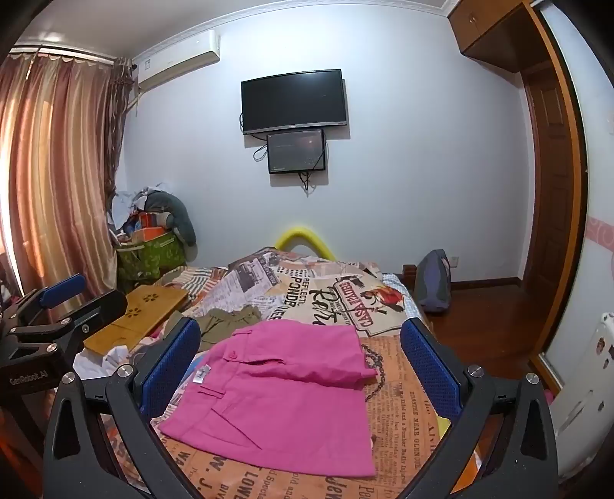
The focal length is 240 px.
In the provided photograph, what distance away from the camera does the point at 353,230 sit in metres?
1.699

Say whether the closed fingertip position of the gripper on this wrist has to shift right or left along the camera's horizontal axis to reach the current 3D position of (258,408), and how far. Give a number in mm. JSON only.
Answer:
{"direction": "left", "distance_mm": 67}

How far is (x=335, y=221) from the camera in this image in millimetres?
1698

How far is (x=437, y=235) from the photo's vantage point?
161.3cm

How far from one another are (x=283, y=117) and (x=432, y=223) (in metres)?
1.327

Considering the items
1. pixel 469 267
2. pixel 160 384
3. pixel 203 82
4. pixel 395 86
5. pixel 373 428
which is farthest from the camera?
pixel 469 267

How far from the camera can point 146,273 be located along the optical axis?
153.1 centimetres

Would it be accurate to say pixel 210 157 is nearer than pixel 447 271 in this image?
No

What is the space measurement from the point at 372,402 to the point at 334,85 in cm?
171.8

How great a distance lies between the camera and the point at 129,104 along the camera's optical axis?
5.058 feet

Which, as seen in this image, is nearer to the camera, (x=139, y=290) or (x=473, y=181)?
(x=139, y=290)

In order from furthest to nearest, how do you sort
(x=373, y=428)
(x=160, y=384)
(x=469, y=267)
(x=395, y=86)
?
1. (x=469, y=267)
2. (x=395, y=86)
3. (x=373, y=428)
4. (x=160, y=384)

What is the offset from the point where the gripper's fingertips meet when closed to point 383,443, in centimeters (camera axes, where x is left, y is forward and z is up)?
(-13.1, 14.1, -26.4)

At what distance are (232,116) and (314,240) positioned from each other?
1156mm

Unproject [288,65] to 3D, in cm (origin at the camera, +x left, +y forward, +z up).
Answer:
(9.1, 135.1, 141.1)

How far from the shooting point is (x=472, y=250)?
1.598 metres

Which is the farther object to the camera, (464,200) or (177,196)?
(177,196)

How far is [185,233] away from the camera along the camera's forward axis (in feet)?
5.821

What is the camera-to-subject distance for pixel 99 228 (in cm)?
138.9

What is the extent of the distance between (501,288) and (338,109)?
2081 mm

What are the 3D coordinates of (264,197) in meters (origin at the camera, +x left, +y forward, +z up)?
(0.261, 1.711, 0.425)

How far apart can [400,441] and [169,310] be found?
89.8 centimetres

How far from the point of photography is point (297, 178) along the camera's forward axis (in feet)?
5.364

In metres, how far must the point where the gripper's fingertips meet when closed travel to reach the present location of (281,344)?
0.403

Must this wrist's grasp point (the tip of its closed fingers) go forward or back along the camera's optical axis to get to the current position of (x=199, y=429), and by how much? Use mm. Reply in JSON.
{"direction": "forward", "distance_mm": 120}

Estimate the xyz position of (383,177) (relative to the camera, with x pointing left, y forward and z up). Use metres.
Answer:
(-0.591, 1.544, 0.547)

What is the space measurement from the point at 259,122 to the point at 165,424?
1698 millimetres
